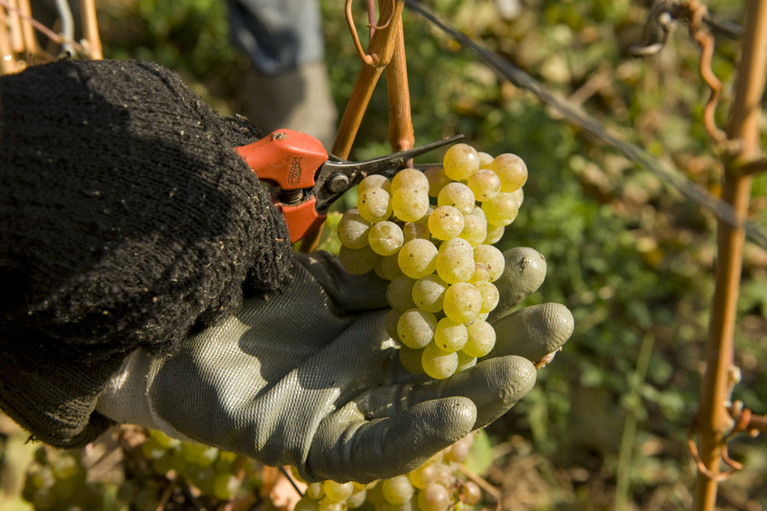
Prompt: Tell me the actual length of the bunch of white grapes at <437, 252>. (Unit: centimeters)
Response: Around 8.4 cm

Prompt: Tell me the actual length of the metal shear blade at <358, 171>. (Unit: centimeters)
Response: Around 5.9 cm

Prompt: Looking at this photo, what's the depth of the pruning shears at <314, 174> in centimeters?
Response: Around 31.8 cm

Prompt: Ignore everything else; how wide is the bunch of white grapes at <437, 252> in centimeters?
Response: Around 6.0 cm

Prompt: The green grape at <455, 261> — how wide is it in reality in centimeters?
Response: Around 1.6 cm

